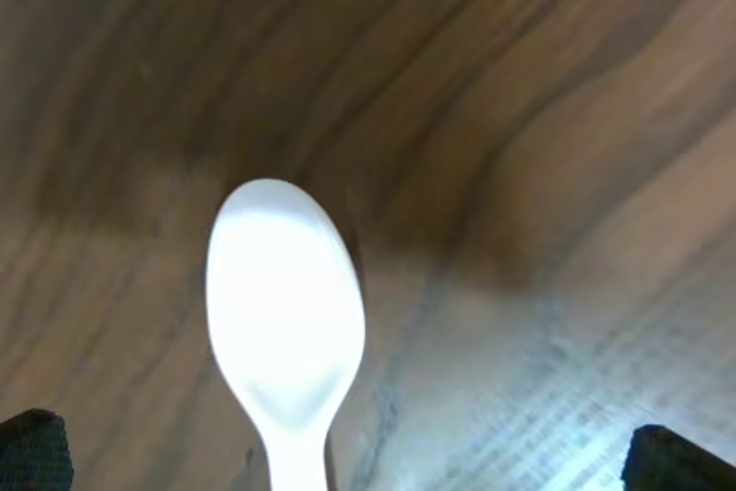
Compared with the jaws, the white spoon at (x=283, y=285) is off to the left.
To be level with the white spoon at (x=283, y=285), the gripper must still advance 4 cm.
